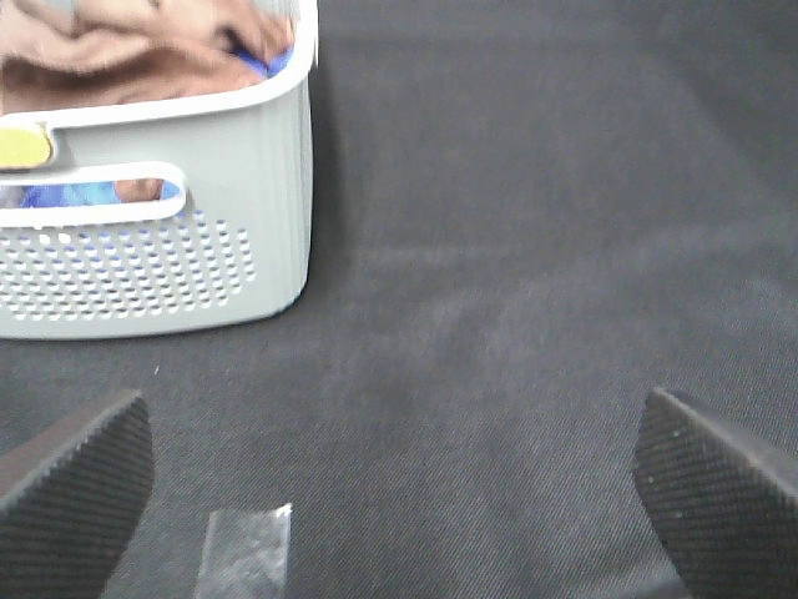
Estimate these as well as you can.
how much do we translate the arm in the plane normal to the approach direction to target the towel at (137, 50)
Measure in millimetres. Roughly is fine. 178 millimeters to the left; 63 millimeters up
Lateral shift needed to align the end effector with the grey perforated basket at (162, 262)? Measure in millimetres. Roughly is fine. 132 millimeters to the left
